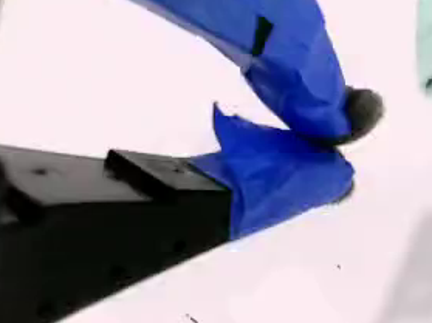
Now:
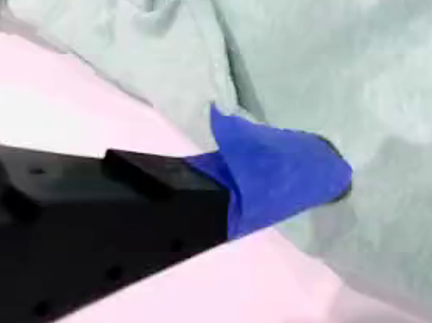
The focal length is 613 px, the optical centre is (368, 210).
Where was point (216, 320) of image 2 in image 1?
out of view
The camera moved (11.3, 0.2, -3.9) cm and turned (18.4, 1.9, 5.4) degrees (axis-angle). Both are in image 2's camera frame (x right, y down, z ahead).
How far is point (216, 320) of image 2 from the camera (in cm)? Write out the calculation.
Match in image 1: out of view, so can't triangulate
Depth ≈ 16.4 cm
